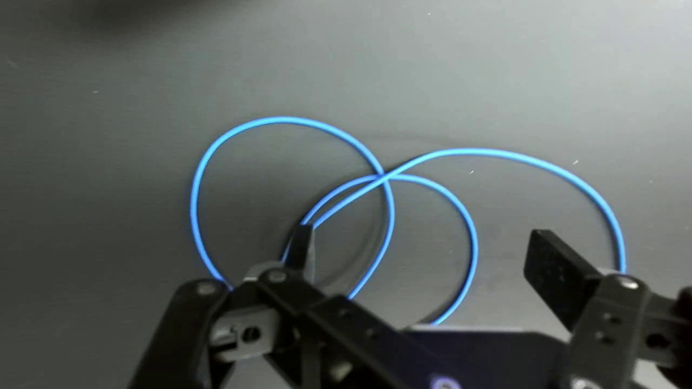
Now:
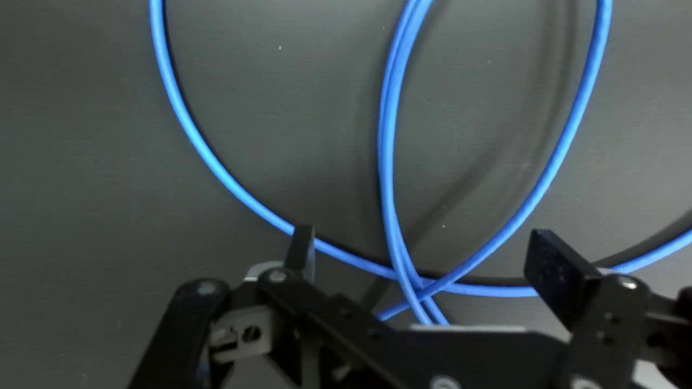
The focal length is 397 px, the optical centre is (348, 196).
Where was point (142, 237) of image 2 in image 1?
[138, 264]
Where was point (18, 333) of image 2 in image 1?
[25, 295]
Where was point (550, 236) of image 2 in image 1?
on the gripper
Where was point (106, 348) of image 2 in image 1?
[81, 319]
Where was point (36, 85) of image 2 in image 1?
[118, 175]
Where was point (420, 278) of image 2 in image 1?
hidden
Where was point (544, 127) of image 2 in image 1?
[357, 273]
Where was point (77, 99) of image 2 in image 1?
[138, 189]
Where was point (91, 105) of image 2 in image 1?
[144, 194]
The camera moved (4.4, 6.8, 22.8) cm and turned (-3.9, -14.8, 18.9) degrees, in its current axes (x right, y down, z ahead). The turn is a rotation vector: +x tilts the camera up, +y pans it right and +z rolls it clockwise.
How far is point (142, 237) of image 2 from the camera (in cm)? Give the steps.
In image 1: (138, 264)
Lens distortion: small
Without the rotation = (138, 264) rotated by (3.9, 14.8, -18.9) degrees = (281, 274)
Disparity in x = 281 - 142 = 139 px
Pixels from centre = 281 - 348 = -67 px
Depth = (focal length × move right - pixels from centre × move ahead) / disparity = (397 × 4.4 - (-67) × 22.8) / 139 = (1746.8 - (-1527.6)) / 139 = 3274.4 / 139 = 23.6 cm
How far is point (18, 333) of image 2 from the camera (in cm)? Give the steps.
In image 1: (25, 295)
Lens distortion: small
Without the rotation = (25, 295) rotated by (3.9, 14.8, -18.9) degrees = (207, 324)
Disparity in x = 207 - 18 = 189 px
Pixels from centre = 207 - 348 = -141 px
Depth = (focal length × move right - pixels from centre × move ahead) / disparity = (397 × 4.4 - (-141) × 22.8) / 189 = (1746.8 - (-3214.8)) / 189 = 4961.6 / 189 = 26.3 cm
